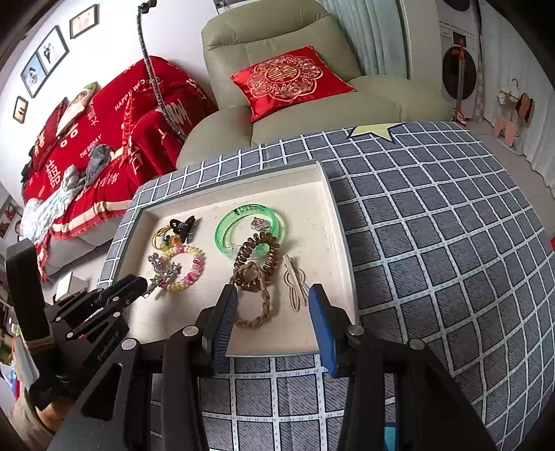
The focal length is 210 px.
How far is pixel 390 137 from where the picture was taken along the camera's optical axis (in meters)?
0.294

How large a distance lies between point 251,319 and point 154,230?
0.227 meters

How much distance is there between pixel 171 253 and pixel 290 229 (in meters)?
0.157

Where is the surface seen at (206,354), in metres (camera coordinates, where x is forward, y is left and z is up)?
(0.069, 0.025, -0.044)

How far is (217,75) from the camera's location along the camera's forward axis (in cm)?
84.0

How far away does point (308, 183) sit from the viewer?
273mm

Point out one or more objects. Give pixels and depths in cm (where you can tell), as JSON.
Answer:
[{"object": "braided brown hair tie", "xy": [258, 305]}, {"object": "cream tray", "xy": [342, 242], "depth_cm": 18.2}, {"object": "grey checked cloth", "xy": [433, 242], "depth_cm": 17.9}]

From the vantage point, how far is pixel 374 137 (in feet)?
0.998

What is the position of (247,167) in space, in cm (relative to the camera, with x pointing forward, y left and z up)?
(34.2, 4.0, 11.7)

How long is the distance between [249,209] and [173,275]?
127mm

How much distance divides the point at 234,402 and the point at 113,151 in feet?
5.305

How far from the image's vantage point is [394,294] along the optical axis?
16.7 cm

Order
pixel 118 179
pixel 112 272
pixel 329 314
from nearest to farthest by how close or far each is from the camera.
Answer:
pixel 329 314 < pixel 112 272 < pixel 118 179

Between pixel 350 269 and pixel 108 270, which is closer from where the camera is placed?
pixel 350 269

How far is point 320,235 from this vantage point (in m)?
0.224

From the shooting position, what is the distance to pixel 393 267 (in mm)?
181

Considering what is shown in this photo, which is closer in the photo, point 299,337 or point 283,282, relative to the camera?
point 299,337

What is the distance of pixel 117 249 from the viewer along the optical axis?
1.035 ft
